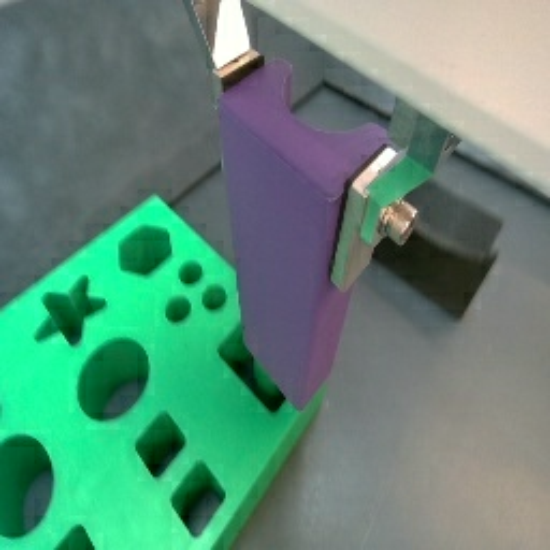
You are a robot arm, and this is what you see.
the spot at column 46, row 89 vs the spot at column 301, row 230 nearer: the spot at column 301, row 230
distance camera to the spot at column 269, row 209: 13.3 centimeters
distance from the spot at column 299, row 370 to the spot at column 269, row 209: 7.8 centimeters
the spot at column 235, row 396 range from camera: 25.0 centimeters
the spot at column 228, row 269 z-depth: 31.1 centimeters
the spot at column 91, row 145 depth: 36.8 centimeters
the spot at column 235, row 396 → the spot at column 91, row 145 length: 27.2 centimeters
